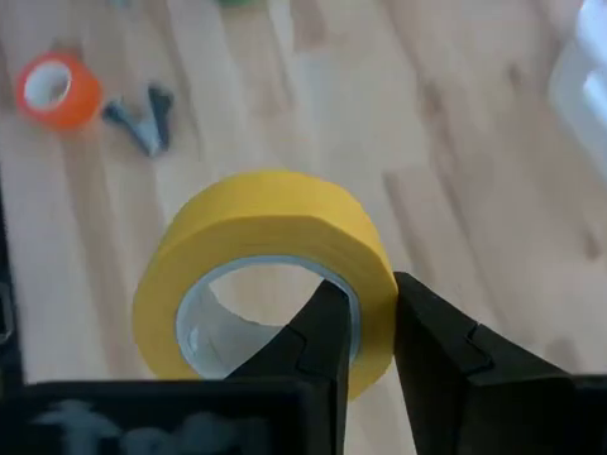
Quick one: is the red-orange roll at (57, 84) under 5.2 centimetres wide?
No
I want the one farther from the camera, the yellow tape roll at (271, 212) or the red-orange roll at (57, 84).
red-orange roll
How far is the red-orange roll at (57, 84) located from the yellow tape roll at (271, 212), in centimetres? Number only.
37.7
